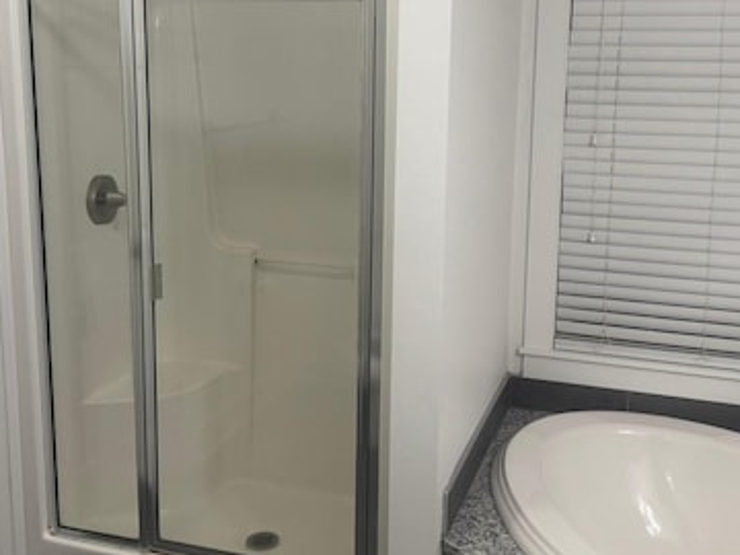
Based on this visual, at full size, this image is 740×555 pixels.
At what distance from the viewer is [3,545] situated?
2.58 meters

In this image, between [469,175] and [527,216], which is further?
[527,216]

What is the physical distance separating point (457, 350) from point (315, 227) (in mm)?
740

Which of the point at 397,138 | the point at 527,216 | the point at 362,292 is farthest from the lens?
the point at 527,216

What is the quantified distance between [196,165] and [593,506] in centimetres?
144

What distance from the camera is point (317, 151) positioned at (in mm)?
2552

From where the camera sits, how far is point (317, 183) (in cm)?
262

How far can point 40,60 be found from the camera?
2431 mm

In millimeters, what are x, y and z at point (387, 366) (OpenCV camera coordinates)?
(42, 214, 2262)

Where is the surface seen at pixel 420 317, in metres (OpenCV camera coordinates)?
(0.11, 0.08, 2.01)

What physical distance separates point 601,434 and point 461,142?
3.35 ft

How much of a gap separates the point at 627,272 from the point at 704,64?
61 centimetres

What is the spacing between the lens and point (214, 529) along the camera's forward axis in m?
2.64

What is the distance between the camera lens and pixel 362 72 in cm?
220

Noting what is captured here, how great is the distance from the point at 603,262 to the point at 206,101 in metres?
1.22

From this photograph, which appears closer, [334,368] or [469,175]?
[469,175]

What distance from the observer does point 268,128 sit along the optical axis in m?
2.63

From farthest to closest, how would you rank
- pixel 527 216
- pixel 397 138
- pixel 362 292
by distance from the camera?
pixel 527 216
pixel 362 292
pixel 397 138

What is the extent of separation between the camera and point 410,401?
6.77 feet

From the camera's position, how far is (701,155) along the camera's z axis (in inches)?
99.7

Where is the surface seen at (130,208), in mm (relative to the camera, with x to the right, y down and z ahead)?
(-636, -184, 2481)

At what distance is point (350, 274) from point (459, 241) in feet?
1.77

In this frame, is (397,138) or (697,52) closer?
(397,138)
